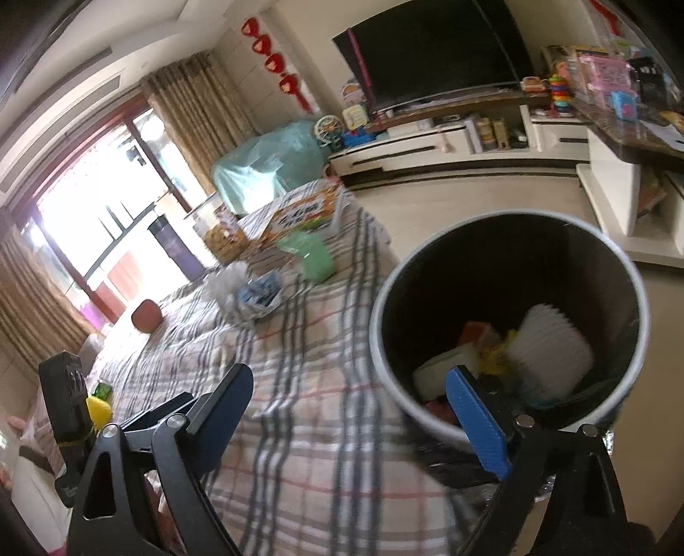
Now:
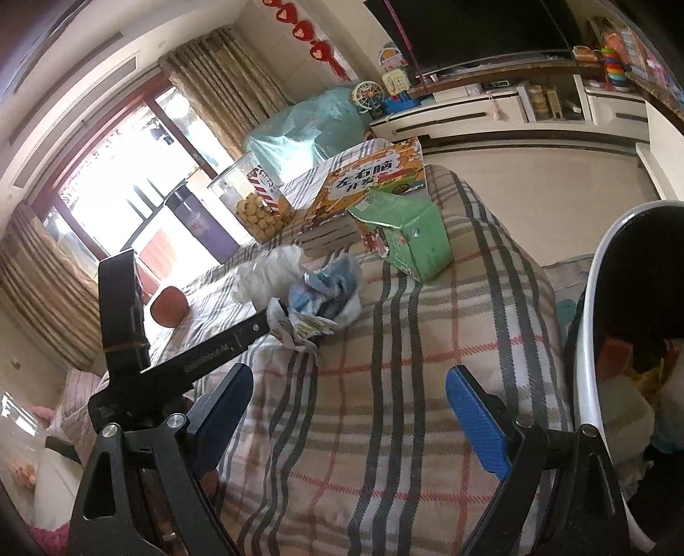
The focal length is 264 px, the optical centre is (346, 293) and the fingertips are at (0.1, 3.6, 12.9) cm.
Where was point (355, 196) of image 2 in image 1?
[289, 231]
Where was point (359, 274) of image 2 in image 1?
[282, 282]
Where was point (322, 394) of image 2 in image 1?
[255, 352]
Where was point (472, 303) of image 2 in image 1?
[336, 291]
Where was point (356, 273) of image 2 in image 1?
[280, 281]
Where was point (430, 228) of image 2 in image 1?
[317, 253]
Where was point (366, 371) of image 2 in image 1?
[278, 334]
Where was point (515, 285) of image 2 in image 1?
[361, 280]
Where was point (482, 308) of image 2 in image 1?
[339, 293]
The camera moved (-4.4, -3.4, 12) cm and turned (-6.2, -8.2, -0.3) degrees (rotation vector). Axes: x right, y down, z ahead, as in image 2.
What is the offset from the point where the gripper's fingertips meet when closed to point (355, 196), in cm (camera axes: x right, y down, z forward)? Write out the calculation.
Same point in image 1: (289, 231)
Lens distortion: too large to triangulate
Depth by eye ≈ 28.9 cm
Right of the camera ≈ 0.9 cm
Down from the camera ≈ -11.2 cm
Offset = (right, down, depth) − fingertips = (0.9, -11.2, 28.9) − (0.1, 3.6, 12.9) = (0.8, -14.8, 16.0) cm
Between the fingers? no
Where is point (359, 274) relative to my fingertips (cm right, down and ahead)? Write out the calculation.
Same point in image 1: (282, 282)
Lens distortion: too large to triangulate
Depth by eye ≈ 19.0 cm
Right of the camera = (x − centre x) × depth ÷ focal length = (359 − 346) × 19.0 ÷ 264 = 0.9 cm
Down from the camera = (y − centre y) × depth ÷ focal length = (274 − 293) × 19.0 ÷ 264 = -1.4 cm
Offset = (right, down, depth) − fingertips = (0.9, -1.4, 19.0) − (0.1, 3.6, 12.9) = (0.8, -5.0, 6.1) cm
Between the fingers? no
